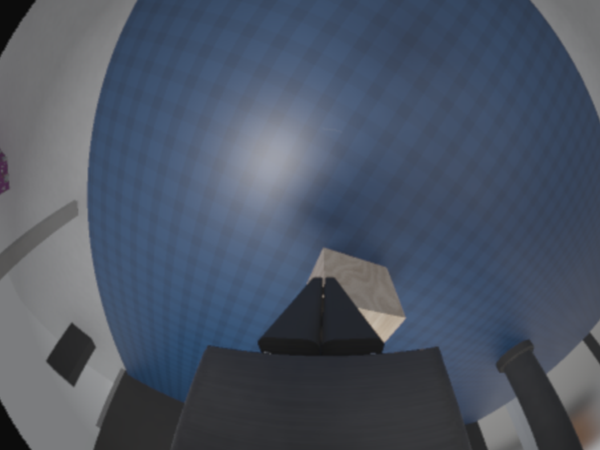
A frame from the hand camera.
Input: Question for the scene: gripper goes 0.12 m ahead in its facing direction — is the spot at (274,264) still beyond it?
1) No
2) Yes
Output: 1
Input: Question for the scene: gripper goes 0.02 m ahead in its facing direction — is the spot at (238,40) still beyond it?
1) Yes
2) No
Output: 1
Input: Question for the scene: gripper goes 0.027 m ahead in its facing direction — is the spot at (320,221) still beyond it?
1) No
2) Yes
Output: 2
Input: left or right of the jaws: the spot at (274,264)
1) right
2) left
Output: 2
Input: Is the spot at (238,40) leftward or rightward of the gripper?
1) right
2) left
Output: 2
